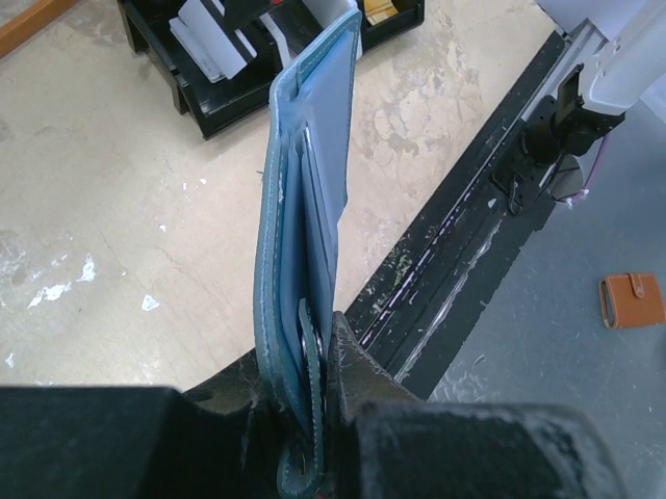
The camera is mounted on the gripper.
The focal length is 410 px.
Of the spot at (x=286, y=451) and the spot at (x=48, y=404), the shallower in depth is the spot at (x=48, y=404).
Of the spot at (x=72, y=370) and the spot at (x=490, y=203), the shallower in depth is the spot at (x=72, y=370).
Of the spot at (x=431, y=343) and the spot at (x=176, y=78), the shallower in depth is the spot at (x=176, y=78).
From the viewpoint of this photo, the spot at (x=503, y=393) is 53.0 cm away.
